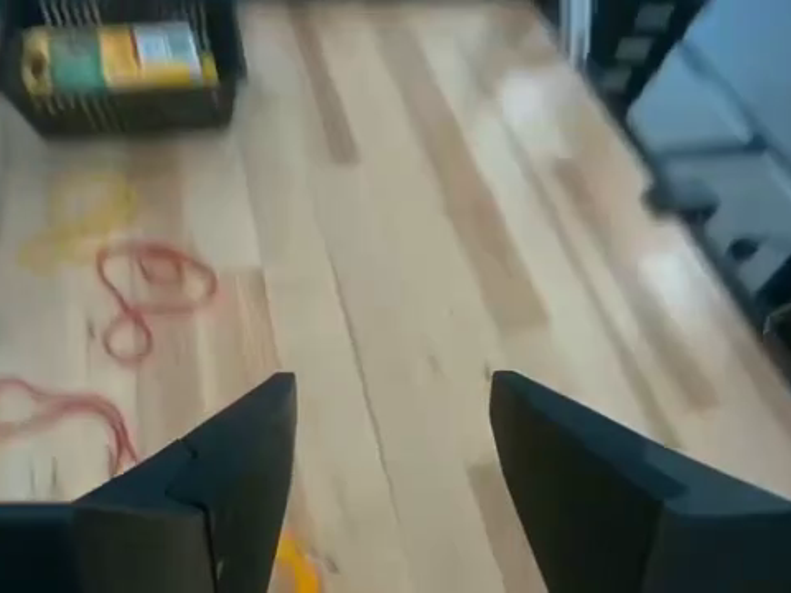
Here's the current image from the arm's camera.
Q: is the yellow-green crayon box at column 119, row 53 left of your jaws?
1) Yes
2) No
A: 1
Q: gripper needs to back off from the dark basket at column 119, row 99 — up or down in the frame?
1) up
2) down
A: 2
Q: Quick one: left or right to line the gripper up with the dark basket at column 119, row 99?
1) right
2) left
A: 2
